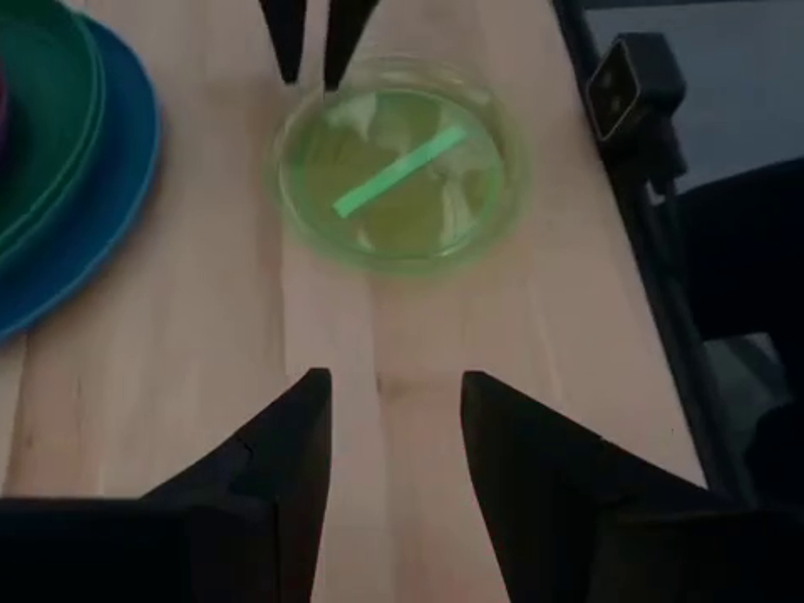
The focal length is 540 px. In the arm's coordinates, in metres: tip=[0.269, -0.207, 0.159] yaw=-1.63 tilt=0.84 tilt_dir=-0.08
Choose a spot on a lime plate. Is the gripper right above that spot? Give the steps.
Lime plate: at (392, 176)
Where the gripper would land: (372, 511)
Gap right in the picture ≈ 0.015 m
Gap up in the picture ≈ 0.192 m
Picture right, in the arm's axes = (cos(yaw), sin(yaw)) = (cos(-1.63), sin(-1.63)) = (-0.059, -0.998)
Picture up, in the arm's axes = (-sin(yaw), cos(yaw)) = (0.998, -0.059)
Move = gap right × picture right + gap up × picture up = 0.015 × (-0.059, -0.998) + 0.192 × (0.998, -0.059) = (0.191, -0.026) m
Goal = tip + move = (0.269, -0.207) + (0.191, -0.026) = (0.460, -0.233) m
Distance to move = √(0.191² + (-0.026)²) = 0.193 m
Lined up (within 0.02 m)? 0.193 ≥ 0.02, so no
